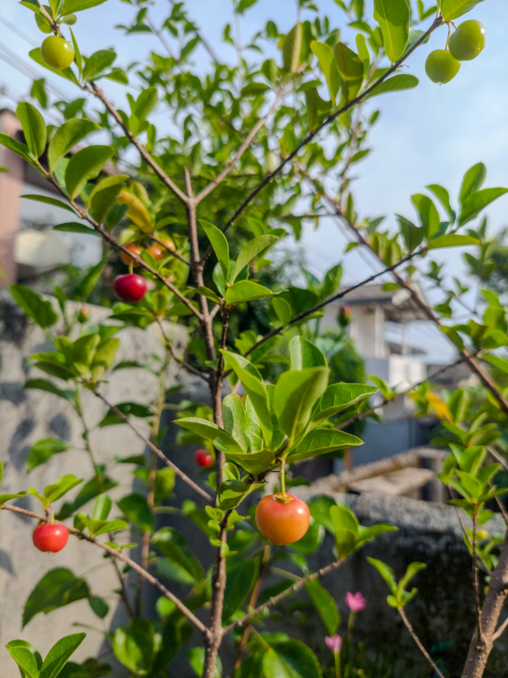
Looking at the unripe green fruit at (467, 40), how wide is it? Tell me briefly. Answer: Roughly 19 millimetres.
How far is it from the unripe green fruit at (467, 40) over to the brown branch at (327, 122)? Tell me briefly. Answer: approx 73 millimetres
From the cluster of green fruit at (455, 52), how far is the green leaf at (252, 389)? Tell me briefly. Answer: About 177 millimetres.
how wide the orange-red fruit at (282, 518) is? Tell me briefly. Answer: About 21 millimetres, judging by the image.
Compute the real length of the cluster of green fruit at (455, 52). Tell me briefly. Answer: Roughly 33 millimetres at its longest.
